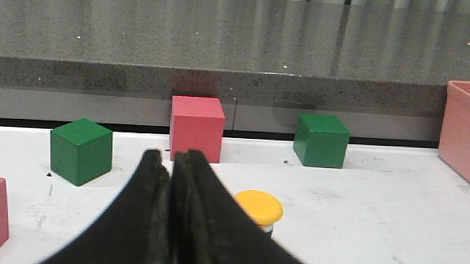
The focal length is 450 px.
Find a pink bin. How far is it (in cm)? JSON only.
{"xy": [454, 139], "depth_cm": 55.7}
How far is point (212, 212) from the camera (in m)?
0.085
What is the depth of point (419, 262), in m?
0.400
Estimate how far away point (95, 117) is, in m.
0.596
